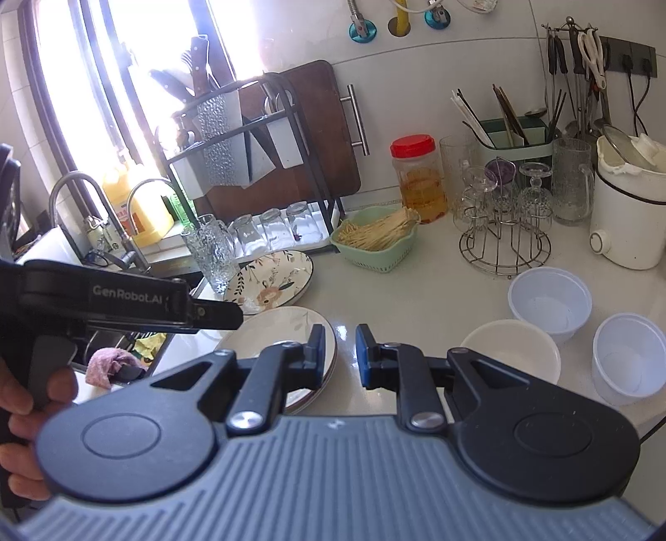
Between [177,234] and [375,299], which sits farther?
[177,234]

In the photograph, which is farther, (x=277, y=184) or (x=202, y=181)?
(x=277, y=184)

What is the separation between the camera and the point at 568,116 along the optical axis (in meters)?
0.483

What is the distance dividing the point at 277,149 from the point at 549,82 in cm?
57.1

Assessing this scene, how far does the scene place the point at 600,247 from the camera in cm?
36.0

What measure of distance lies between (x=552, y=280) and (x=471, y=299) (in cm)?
12.7

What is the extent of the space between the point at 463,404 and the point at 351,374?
0.328 meters

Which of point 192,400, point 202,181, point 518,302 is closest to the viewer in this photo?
point 192,400

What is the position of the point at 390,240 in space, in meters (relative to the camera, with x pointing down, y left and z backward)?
(-0.024, -0.086, -0.497)

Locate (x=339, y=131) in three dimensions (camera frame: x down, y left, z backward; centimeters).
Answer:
(-24.9, -0.4, -58.6)

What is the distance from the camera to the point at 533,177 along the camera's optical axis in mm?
422

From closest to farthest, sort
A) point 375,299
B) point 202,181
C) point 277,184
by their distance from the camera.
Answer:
point 375,299 < point 202,181 < point 277,184

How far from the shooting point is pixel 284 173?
0.633 metres

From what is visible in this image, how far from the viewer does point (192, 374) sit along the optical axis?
2.90 inches

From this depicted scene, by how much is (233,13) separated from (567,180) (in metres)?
0.762

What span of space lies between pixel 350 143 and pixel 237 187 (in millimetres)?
270

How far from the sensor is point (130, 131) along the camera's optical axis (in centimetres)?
80.2

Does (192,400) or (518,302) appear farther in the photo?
(518,302)

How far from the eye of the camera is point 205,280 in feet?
2.274

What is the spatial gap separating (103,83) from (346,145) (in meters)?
0.905

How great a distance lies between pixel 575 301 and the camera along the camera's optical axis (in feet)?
1.043

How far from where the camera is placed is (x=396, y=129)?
2.007 ft

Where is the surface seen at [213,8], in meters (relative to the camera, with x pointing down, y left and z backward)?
(-0.566, 0.285, -0.493)
